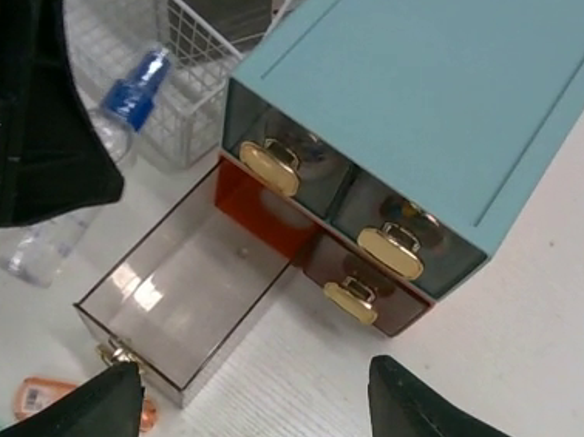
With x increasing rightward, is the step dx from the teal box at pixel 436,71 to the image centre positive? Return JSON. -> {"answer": "no"}
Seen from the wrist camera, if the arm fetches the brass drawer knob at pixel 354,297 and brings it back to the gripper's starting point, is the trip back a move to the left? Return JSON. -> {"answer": "yes"}
